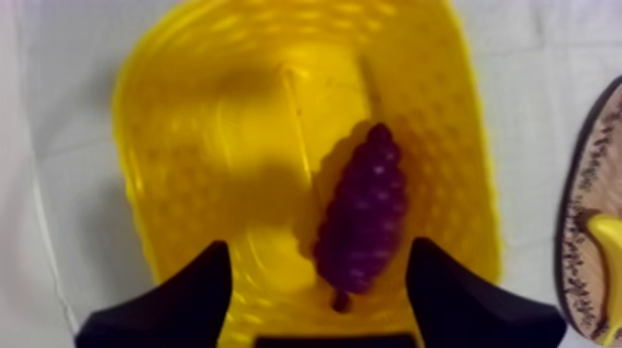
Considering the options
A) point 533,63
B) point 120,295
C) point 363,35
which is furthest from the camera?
point 120,295

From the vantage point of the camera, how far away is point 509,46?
260 millimetres

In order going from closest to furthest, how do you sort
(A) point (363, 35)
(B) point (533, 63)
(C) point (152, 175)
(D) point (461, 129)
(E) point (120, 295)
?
(D) point (461, 129)
(C) point (152, 175)
(A) point (363, 35)
(B) point (533, 63)
(E) point (120, 295)

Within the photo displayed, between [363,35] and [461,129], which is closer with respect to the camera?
[461,129]

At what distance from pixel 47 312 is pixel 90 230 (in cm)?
13.6

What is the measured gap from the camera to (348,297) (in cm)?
27.5

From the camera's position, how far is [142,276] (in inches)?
12.33

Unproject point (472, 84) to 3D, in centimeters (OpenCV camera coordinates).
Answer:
(7.9, -4.5, 15.8)

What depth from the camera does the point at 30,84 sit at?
0.30 metres

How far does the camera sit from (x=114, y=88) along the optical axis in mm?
291

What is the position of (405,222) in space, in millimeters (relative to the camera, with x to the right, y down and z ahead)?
(71, 34, 259)

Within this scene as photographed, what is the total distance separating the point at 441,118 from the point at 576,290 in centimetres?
25.1

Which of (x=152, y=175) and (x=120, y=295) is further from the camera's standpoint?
(x=120, y=295)

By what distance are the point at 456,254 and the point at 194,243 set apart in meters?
0.17

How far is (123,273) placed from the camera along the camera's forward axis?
0.32 m

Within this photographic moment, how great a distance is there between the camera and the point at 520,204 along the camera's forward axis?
278 millimetres

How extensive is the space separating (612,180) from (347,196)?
0.894 ft

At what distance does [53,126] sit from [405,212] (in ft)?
1.15

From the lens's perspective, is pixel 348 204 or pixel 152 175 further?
pixel 348 204

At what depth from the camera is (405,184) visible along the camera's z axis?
25.1 centimetres

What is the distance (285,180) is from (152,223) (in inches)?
4.75

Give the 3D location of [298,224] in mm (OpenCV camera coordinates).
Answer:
(-10, 39, 291)

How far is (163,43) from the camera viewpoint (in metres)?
0.18
